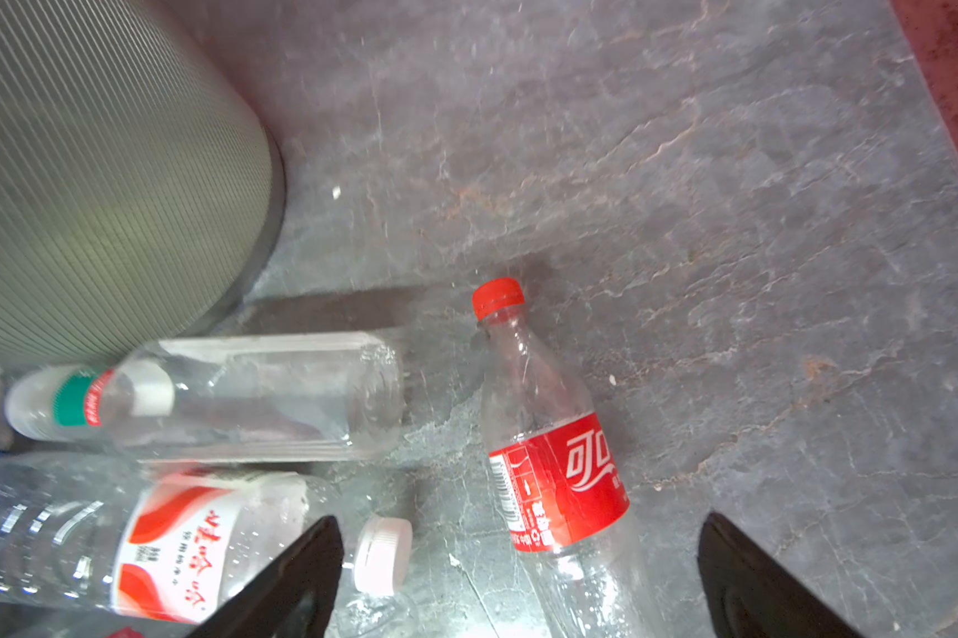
If this photo were printed on thin paper and viewed through the back against a light, would the red-and-white label at x=561, y=489 appear to the left or right of the white-labelled bottle at x=253, y=397? Format: JSON

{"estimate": "left"}

From the camera's viewpoint, would 'go left of the white-labelled bottle at x=253, y=397' be a good hint for finding the red-and-white label at x=561, y=489? Format: JSON

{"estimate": "no"}

